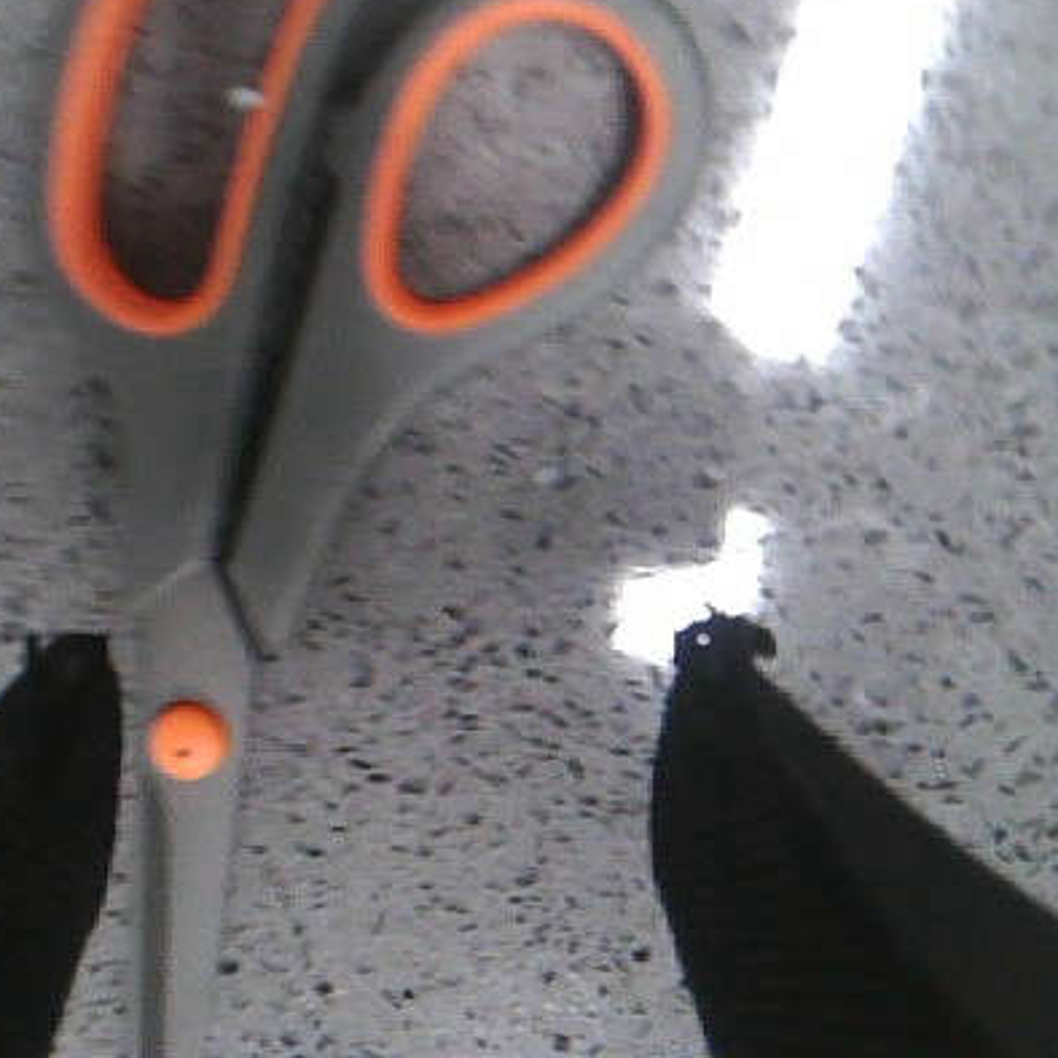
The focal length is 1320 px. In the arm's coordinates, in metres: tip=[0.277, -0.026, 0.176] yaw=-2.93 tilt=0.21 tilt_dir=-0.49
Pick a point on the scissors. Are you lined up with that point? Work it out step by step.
Scissors: at (240, 468)
Spot straight below the gripper: (454, 511)
Offset right in the image ≈ -0.027 m
Offset up in the image ≈ 0.007 m
Image right, in the arm's axes = (cos(yaw), sin(yaw)) = (cos(-2.93), sin(-2.93)) = (-0.978, -0.210)
Image up, in the arm's axes = (-sin(yaw), cos(yaw)) = (0.210, -0.978)
Move = offset right * image right + offset up * image up = -0.027 * (-0.978, -0.210) + 0.007 * (0.210, -0.978) = (0.028, -0.001) m
New position = tip + move = (0.277, -0.026) + (0.028, -0.001) = (0.305, -0.027) m
Length of the move = sqrt(0.028^2 + (-0.001)^2) = 0.028 m
Lined up (within 0.02 m)? 0.028 >= 0.02, so no
